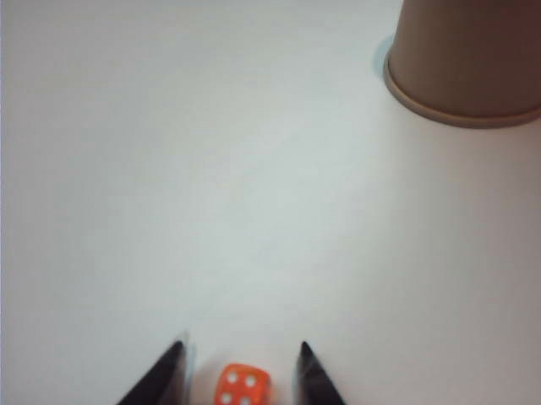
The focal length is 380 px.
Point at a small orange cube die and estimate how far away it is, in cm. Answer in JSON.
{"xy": [243, 384], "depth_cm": 9.2}
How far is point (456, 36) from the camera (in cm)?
12.8
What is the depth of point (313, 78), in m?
0.18
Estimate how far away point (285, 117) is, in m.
0.16
